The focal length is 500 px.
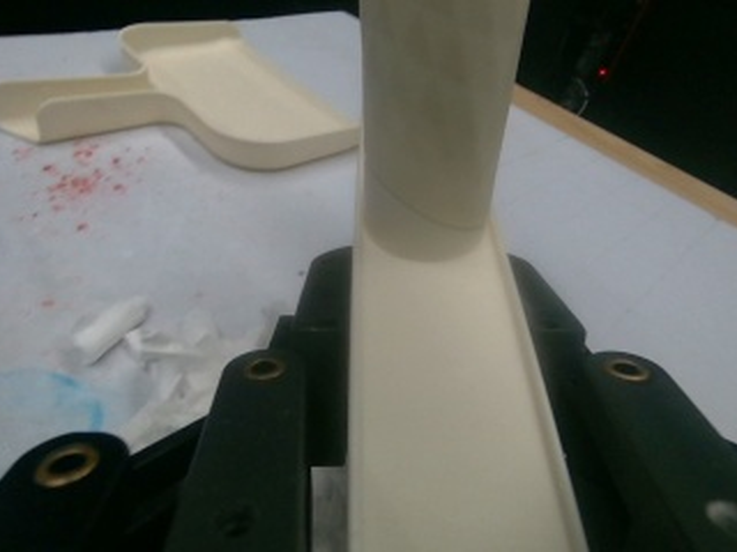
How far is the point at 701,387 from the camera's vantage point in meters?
0.214

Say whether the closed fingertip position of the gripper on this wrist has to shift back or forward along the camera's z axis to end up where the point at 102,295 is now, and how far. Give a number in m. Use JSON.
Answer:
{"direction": "forward", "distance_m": 0.081}

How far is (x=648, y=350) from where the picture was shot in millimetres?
224

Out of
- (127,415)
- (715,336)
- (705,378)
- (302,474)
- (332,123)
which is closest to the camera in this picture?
(302,474)

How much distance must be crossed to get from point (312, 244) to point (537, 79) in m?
1.620

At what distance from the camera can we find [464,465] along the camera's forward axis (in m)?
0.066

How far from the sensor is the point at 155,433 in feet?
0.495

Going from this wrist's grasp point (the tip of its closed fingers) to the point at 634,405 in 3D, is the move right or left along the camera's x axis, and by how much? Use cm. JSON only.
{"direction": "right", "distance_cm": 2.3}

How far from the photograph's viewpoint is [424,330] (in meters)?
0.082

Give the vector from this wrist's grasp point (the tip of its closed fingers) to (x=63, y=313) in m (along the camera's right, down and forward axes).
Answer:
(-0.122, 0.007, 0.071)

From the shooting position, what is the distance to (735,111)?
4.485 ft

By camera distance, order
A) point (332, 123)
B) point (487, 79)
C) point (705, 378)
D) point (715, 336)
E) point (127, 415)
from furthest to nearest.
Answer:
point (332, 123) > point (715, 336) > point (705, 378) > point (127, 415) > point (487, 79)

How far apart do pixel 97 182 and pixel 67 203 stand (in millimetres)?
20

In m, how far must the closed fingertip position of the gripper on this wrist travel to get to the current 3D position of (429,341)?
0.032

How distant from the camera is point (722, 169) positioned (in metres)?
1.429

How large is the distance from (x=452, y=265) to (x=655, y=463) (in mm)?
47

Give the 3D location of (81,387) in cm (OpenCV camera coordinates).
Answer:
(-9.3, 3.6, 16.4)

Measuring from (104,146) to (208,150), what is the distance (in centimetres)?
5.2

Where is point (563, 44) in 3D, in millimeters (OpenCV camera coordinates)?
(619, -736, 1571)

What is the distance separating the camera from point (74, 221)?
0.719ft

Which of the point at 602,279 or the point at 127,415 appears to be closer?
the point at 127,415

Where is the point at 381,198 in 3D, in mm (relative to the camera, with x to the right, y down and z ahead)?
(2, -14, 93)

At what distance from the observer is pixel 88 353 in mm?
174

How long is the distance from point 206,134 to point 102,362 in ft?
0.470

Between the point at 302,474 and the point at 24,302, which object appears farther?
the point at 24,302

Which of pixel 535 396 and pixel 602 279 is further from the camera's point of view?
pixel 602 279

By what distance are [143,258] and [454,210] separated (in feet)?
0.533
